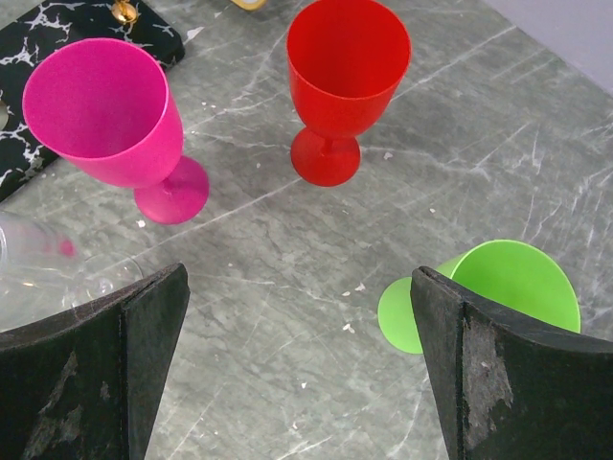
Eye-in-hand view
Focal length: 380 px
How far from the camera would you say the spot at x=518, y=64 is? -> 456 millimetres.
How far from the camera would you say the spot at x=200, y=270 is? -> 367 millimetres.
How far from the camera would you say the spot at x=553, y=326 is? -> 89 millimetres.
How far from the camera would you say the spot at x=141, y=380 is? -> 107 millimetres.
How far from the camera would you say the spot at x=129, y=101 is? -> 279 millimetres.
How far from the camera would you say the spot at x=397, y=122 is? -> 423 millimetres.
